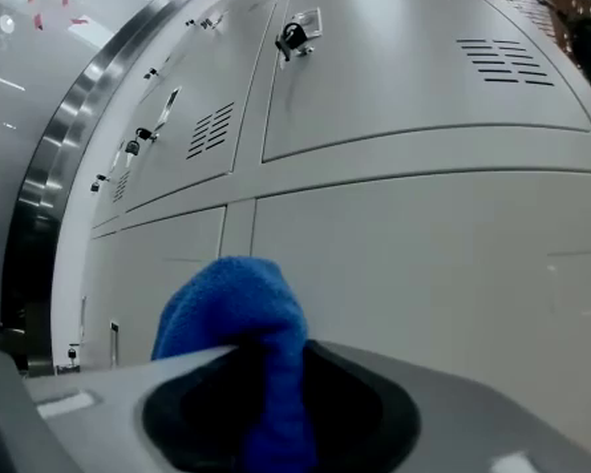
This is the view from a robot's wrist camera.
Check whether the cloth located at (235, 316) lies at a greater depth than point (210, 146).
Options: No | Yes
No
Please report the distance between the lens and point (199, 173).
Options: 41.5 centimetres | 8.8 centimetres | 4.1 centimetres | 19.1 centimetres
19.1 centimetres
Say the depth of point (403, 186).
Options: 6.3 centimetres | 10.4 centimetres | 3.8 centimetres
10.4 centimetres
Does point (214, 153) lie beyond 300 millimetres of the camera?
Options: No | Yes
No
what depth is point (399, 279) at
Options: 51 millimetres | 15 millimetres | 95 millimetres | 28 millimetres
95 millimetres
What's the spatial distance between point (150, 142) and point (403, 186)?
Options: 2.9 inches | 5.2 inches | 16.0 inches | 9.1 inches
16.0 inches
